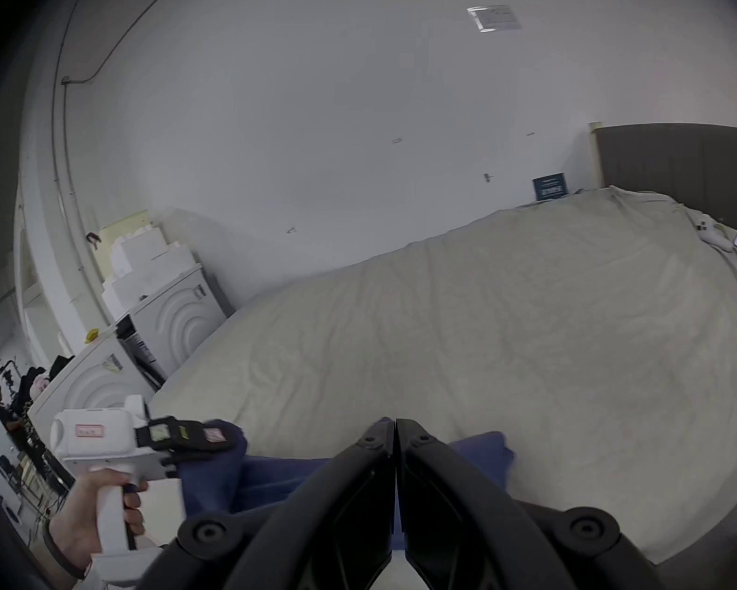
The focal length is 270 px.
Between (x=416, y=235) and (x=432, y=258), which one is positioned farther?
(x=416, y=235)

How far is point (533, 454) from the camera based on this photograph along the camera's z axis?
213 mm

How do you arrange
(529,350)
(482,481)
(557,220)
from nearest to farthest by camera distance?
(482,481)
(529,350)
(557,220)

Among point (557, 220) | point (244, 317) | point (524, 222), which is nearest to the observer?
point (557, 220)

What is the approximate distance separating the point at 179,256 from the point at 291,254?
0.68 meters

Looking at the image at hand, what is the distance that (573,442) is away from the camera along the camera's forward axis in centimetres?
19.7

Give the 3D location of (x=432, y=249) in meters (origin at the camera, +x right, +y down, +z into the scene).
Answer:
(0.231, -0.170, 0.941)

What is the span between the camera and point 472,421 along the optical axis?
0.29 metres

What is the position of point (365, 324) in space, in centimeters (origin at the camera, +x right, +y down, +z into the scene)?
(-0.8, 6.9, 62.7)

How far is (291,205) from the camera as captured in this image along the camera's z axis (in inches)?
49.14

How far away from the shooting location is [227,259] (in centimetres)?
144.0

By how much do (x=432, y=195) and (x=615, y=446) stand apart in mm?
1146

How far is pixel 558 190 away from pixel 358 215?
0.98m

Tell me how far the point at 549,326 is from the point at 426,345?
21.9 centimetres

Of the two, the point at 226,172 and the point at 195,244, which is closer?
the point at 226,172

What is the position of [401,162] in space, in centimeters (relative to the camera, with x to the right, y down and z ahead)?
(13.5, -59.1, 108.9)

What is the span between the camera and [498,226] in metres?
0.88

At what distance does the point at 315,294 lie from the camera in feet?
3.25

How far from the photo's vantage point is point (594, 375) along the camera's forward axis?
24.9 centimetres

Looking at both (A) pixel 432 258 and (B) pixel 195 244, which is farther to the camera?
(B) pixel 195 244

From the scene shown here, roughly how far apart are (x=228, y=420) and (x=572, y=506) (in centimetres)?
60.5

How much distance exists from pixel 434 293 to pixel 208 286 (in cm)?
132.8

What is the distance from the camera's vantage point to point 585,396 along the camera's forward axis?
233mm
